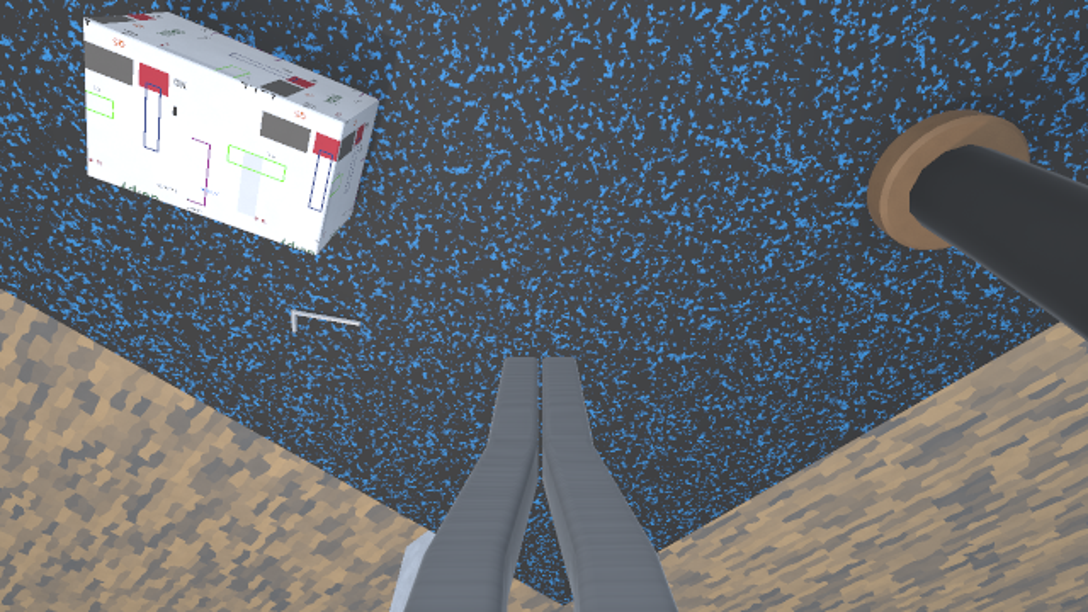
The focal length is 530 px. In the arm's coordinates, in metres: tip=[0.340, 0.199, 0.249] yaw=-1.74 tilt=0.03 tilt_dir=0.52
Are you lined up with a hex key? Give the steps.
Hex key: pixel (320, 317)
Where the gripper would land: (547, 135)
Offset right in the image: about -0.178 m
Offset up in the image: about -0.140 m
Image right, in the arm's axes = (cos(yaw), sin(yaw)) = (cos(-1.74), sin(-1.74)) = (-0.168, -0.986)
Image up, in the arm's axes = (-sin(yaw), cos(yaw)) = (0.986, -0.168)
Move = offset right * image right + offset up * image up = -0.178 * (-0.168, -0.986) + (-0.140) * (0.986, -0.168) = (-0.108, 0.199) m
New position = tip + move = (0.340, 0.199) + (-0.108, 0.199) = (0.232, 0.398) m
Length of the move = sqrt((-0.108)^2 + 0.199^2) = 0.226 m
Lined up (within 0.02 m)? 0.226 >= 0.02, so no
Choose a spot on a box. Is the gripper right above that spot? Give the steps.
Box: pixel (223, 128)
Where the gripper would land: (547, 135)
Offset right in the image: about -0.172 m
Offset up in the image: about 0.019 m
Image right, in the arm's axes = (cos(yaw), sin(yaw)) = (cos(-1.74), sin(-1.74)) = (-0.168, -0.986)
Image up, in the arm's axes = (-sin(yaw), cos(yaw)) = (0.986, -0.168)
Move = offset right * image right + offset up * image up = -0.172 * (-0.168, -0.986) + 0.019 * (0.986, -0.168) = (0.048, 0.166) m
New position = tip + move = (0.340, 0.199) + (0.048, 0.166) = (0.388, 0.365) m
Length of the move = sqrt(0.048^2 + 0.166^2) = 0.173 m
Lined up (within 0.02 m)? 0.173 >= 0.02, so no
